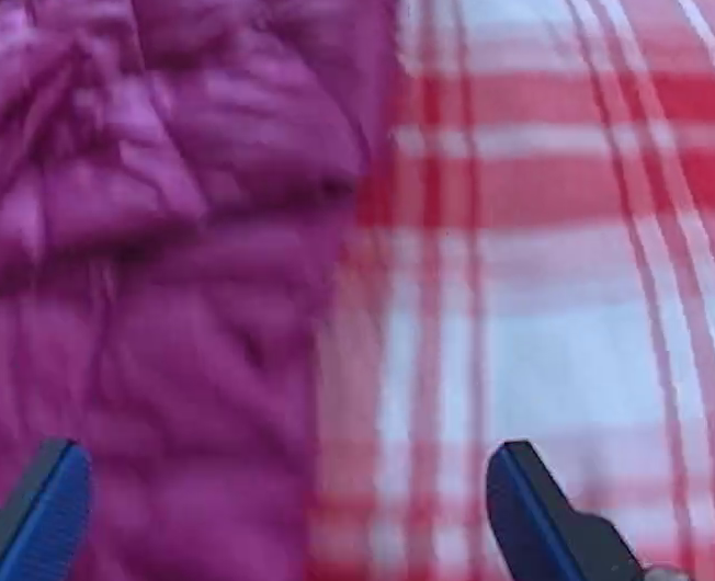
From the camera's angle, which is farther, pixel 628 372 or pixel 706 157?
pixel 706 157

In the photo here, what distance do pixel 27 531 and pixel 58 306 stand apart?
0.08m

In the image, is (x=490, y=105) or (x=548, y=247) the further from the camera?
(x=490, y=105)

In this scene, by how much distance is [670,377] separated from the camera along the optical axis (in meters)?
0.15

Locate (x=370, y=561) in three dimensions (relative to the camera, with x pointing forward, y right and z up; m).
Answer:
(0.132, 0.004, -0.056)

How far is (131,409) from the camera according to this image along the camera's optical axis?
0.453ft

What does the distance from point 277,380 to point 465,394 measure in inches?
1.74

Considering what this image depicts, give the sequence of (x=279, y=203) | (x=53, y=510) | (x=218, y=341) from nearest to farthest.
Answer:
(x=53, y=510) < (x=218, y=341) < (x=279, y=203)

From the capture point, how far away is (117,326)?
0.15 meters

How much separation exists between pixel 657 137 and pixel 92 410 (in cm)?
18.4

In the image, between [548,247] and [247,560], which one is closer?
[247,560]

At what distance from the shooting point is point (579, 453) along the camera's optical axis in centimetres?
14.3

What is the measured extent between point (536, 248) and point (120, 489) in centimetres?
12.1

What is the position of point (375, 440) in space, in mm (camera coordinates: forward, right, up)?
(149, 4, -34)

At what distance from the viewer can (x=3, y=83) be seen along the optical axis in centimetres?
19.5

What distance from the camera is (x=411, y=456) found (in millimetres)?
147

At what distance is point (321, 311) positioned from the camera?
0.16 m

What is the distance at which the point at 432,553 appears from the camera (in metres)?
0.13

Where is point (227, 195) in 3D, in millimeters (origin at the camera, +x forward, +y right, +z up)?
(167, -33, 24)

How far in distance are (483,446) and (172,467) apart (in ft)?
0.22

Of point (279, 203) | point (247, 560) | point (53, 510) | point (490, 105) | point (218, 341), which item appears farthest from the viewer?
point (490, 105)

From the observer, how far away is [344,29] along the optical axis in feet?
0.63

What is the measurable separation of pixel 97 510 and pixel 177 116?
0.359 ft
